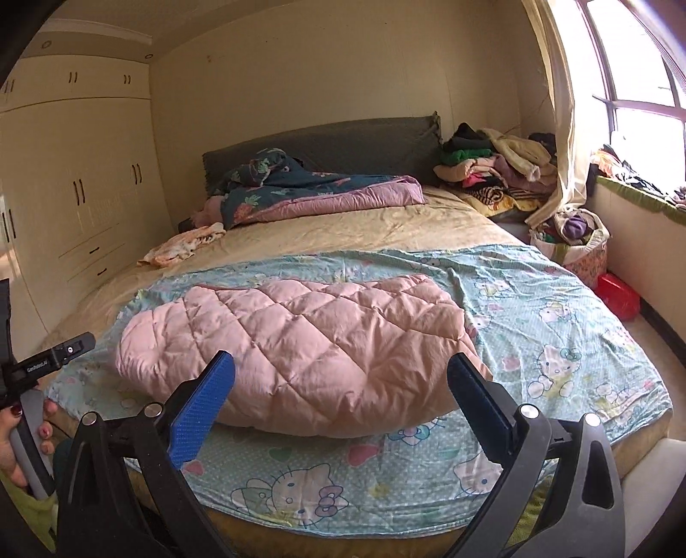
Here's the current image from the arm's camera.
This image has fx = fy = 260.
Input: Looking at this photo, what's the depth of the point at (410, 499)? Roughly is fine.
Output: 20 centimetres.
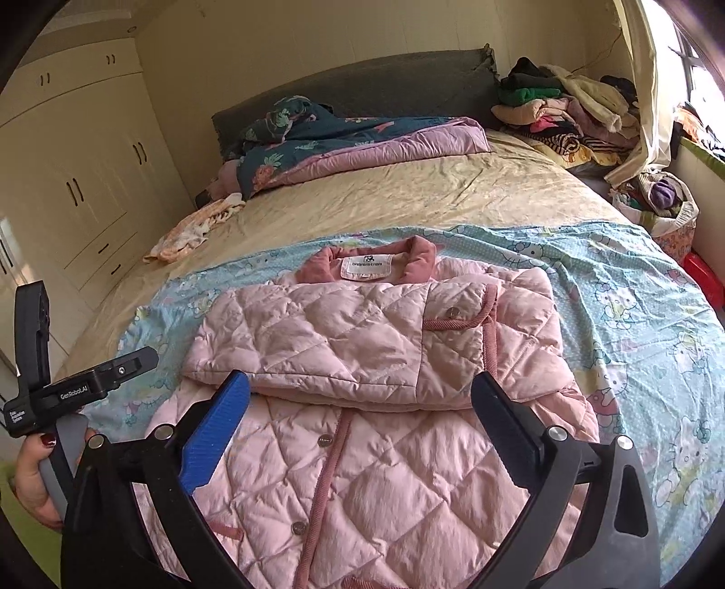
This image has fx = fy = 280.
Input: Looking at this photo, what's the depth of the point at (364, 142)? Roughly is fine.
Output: 112 centimetres.
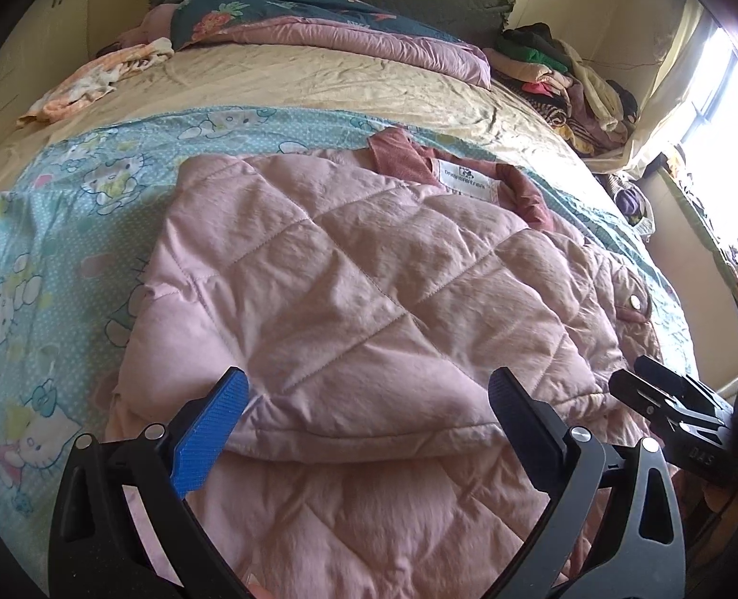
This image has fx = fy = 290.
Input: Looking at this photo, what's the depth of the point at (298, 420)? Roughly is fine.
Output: 10 centimetres.
